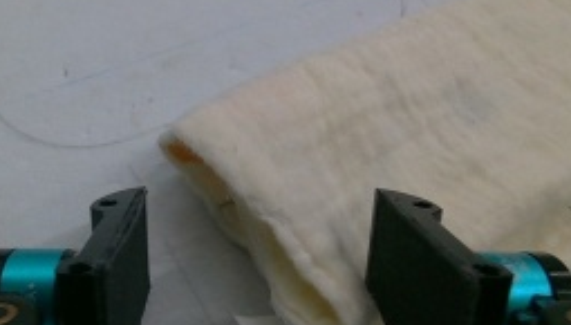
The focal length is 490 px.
From the viewpoint of this photo, the surface at (x=460, y=288) is 67 mm away.
Between the surface at (x=130, y=258) and the surface at (x=75, y=160), the nearer to the camera turns out to be the surface at (x=130, y=258).
Given the surface at (x=303, y=234) and the surface at (x=27, y=314), the farther one from the lens is the surface at (x=303, y=234).
The range from the camera to the surface at (x=375, y=296) is 89 mm.
